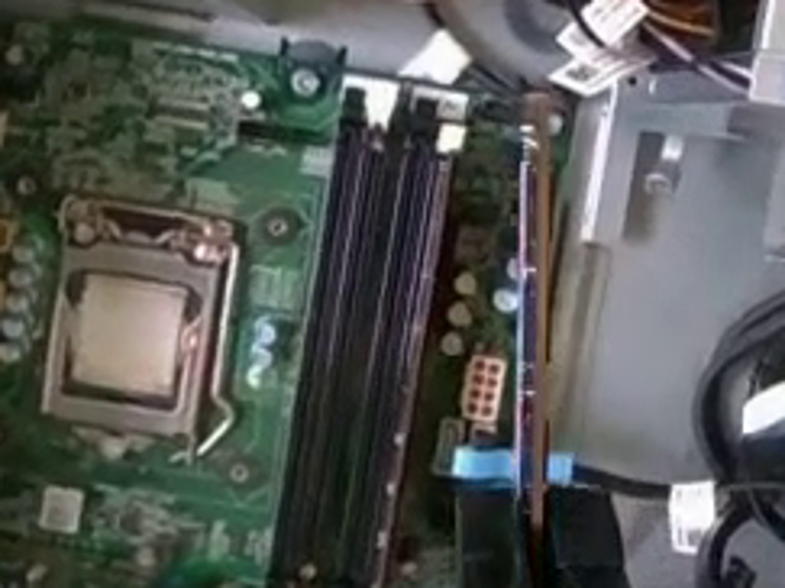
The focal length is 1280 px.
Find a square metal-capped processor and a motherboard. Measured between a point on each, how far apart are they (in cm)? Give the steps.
Square metal-capped processor: at (134, 344), depth ≈ 37.5 cm
Motherboard: at (27, 247), depth ≈ 37.2 cm
Difference across the image ≈ 4.2 cm
Depth difference = 37.5 - 37.2 = 0.3 cm
Total distance = √(difference across the image² + depth difference²) = √(4.2² + 0.3²) = 4.2 cm
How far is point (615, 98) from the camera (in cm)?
38.3
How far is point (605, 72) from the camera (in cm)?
38.2
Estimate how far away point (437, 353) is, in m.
0.376
